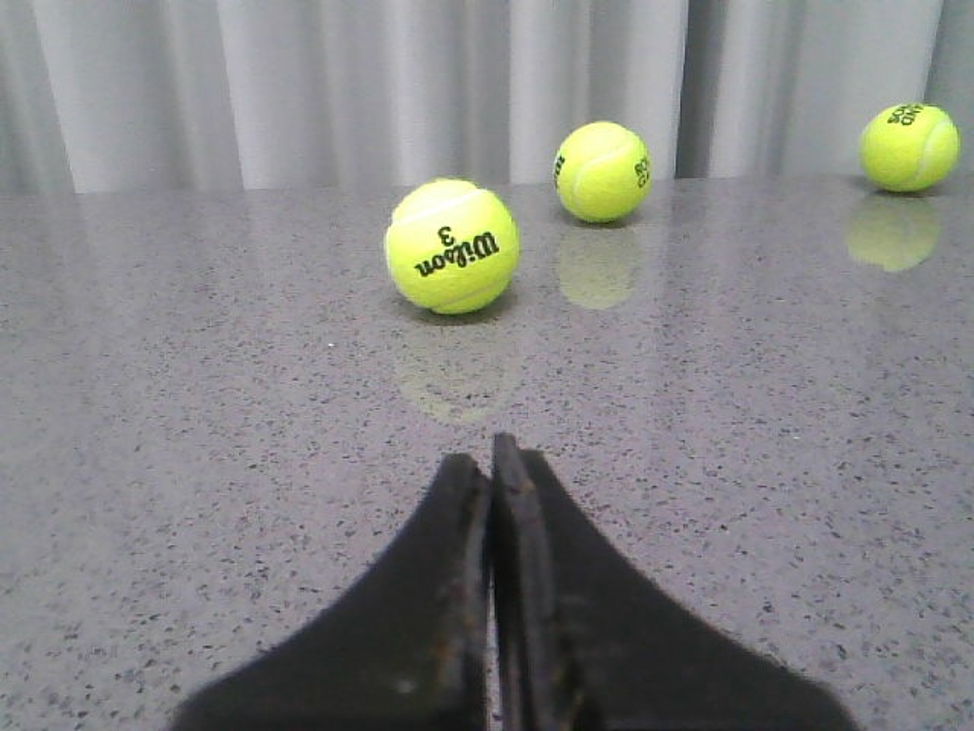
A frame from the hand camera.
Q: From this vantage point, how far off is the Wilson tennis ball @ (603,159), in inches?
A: 19.7 inches from the camera.
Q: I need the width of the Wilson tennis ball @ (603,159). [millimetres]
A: About 65 millimetres across.
